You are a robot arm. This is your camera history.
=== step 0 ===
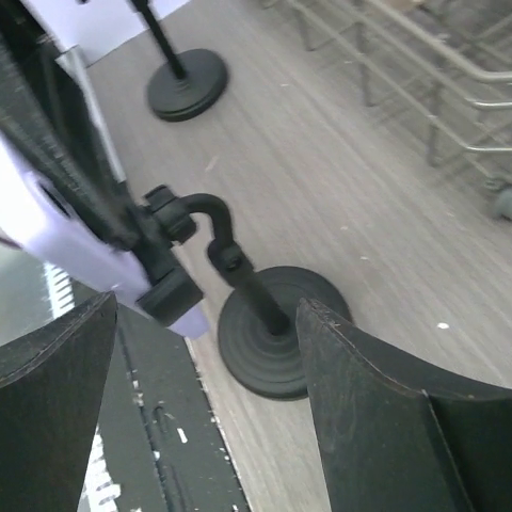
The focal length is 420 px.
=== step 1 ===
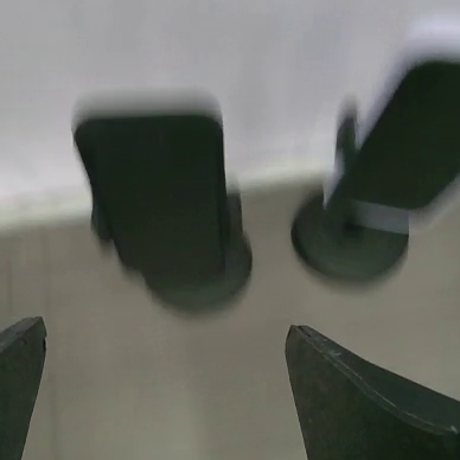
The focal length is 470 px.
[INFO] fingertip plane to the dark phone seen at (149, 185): 13 cm
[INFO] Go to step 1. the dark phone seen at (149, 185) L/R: left
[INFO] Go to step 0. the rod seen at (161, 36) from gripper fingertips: 41 cm
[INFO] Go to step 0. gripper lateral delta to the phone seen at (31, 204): 5 cm left
